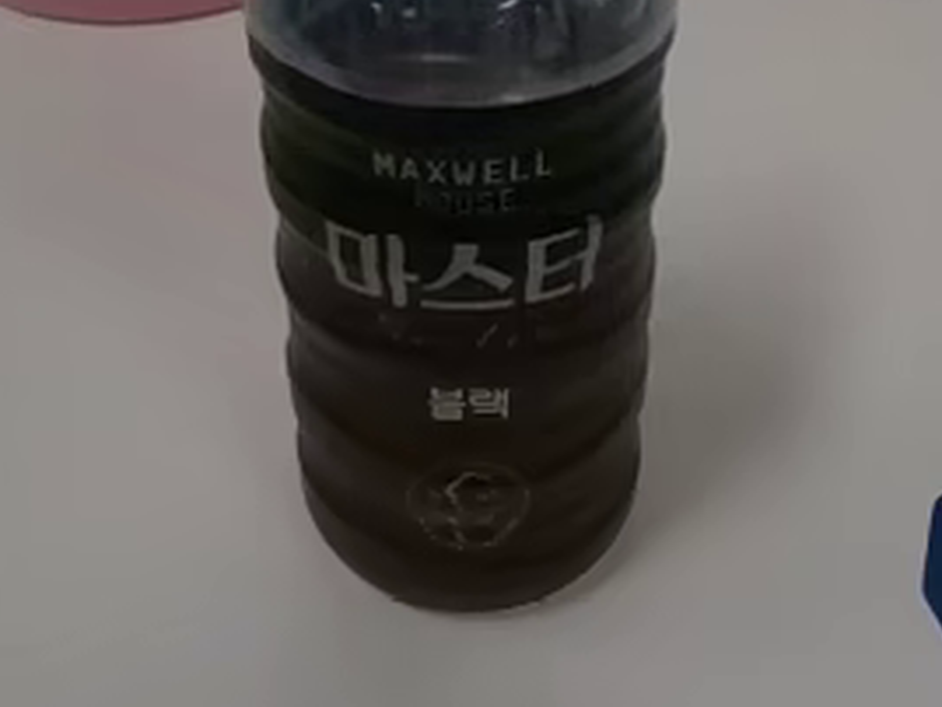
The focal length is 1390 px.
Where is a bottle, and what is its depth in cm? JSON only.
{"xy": [460, 47], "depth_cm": 19.4}
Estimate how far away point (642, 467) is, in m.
0.29
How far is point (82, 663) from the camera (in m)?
0.26
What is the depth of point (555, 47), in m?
0.20
